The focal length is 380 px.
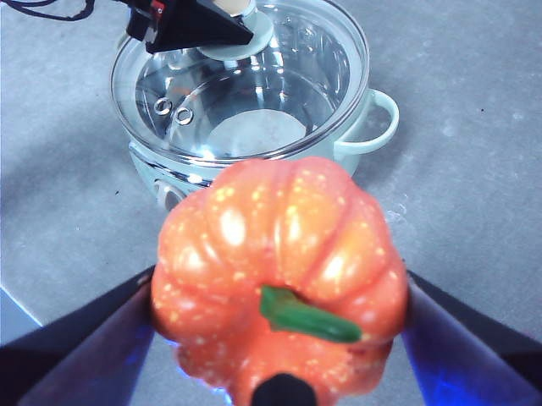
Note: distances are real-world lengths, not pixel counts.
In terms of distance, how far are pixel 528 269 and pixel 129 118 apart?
0.409 m

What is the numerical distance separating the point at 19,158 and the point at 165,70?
243 millimetres

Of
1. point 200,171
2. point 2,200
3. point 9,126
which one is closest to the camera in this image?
point 200,171

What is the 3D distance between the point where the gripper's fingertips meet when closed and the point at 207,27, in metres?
0.250

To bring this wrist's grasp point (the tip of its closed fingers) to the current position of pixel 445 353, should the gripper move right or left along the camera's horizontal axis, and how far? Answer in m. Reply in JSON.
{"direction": "right", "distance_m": 0.045}

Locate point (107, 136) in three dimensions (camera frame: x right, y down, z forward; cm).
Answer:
(-22.5, -8.7, 50.8)

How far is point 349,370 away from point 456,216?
1.195 feet

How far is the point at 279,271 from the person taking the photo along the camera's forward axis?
9.6 centimetres

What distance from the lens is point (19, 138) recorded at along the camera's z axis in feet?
1.700

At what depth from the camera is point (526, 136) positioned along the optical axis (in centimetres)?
46.2

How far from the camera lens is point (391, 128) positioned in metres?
0.325

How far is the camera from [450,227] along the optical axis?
16.07 inches

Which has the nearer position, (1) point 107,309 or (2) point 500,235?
(1) point 107,309

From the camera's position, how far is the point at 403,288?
108 mm

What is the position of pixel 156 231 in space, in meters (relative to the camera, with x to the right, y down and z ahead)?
(-0.137, 0.033, 0.430)

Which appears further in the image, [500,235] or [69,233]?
[69,233]

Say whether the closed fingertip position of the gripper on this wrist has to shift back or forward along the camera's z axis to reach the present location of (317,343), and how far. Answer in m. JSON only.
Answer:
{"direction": "back", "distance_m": 0.038}

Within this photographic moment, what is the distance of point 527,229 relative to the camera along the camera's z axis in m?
0.401

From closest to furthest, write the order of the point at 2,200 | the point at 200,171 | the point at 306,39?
the point at 200,171, the point at 306,39, the point at 2,200

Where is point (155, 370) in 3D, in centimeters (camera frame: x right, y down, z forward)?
(-11.3, 15.6, 35.5)

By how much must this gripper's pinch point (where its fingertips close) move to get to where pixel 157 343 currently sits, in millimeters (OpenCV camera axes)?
(-115, 110, 233)

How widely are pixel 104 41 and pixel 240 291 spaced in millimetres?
644

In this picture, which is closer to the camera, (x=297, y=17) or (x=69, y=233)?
(x=297, y=17)

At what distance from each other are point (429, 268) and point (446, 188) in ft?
0.336

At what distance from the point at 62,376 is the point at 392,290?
0.081 m

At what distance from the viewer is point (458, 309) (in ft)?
0.333

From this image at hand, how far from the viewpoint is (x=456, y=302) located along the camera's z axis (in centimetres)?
10.6
